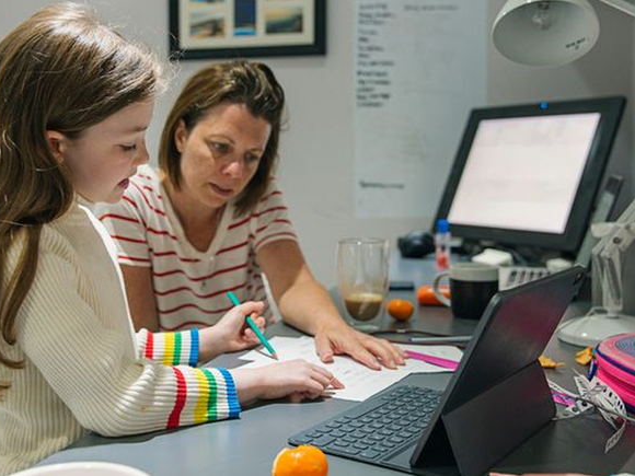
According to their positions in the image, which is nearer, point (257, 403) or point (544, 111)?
point (257, 403)

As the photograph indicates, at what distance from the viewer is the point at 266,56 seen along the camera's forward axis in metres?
2.46

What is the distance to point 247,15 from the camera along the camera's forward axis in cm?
245

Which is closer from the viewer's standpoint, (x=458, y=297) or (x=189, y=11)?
(x=458, y=297)

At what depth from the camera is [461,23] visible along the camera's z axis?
2.37 meters

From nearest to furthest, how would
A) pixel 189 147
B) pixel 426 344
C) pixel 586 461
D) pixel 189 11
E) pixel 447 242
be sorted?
pixel 586 461 < pixel 426 344 < pixel 189 147 < pixel 447 242 < pixel 189 11

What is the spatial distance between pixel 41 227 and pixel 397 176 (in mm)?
1636

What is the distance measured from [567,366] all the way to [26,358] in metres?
0.73

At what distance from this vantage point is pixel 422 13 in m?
2.38

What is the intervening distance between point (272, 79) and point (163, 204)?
35cm

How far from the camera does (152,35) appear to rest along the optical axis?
99.6 inches

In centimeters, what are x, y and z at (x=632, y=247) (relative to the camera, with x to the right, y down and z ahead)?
(57, 2, 140)

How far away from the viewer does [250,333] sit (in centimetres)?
127

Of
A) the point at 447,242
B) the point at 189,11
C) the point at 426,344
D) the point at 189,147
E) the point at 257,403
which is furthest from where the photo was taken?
the point at 189,11

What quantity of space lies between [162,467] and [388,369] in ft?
1.44

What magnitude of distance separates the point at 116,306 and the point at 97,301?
7 centimetres

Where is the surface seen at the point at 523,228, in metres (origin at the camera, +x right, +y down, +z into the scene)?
(0.55, -0.03, 2.04)

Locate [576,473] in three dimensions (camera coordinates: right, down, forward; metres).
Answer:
(0.24, 0.22, 0.71)

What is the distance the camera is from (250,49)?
2.48m

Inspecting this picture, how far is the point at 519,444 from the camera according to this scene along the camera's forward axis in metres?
0.79

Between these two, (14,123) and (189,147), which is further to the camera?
(189,147)

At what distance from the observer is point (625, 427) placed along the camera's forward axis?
843 millimetres

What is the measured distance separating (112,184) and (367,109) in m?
1.50
